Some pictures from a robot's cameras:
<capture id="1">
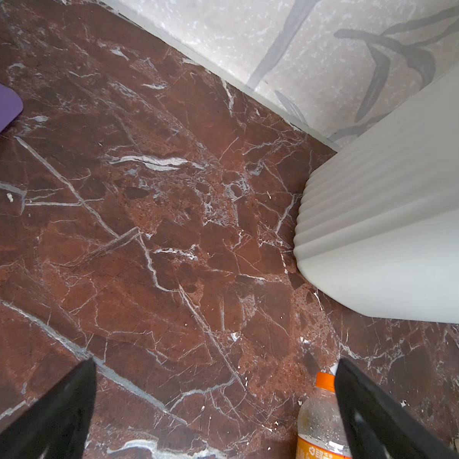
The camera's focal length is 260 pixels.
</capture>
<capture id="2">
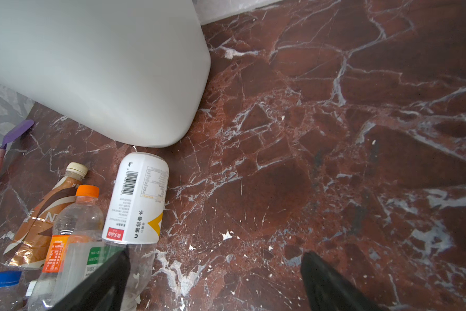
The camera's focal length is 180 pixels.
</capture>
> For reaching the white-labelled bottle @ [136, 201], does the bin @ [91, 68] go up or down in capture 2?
down
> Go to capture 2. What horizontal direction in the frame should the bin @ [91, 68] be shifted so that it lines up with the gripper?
right
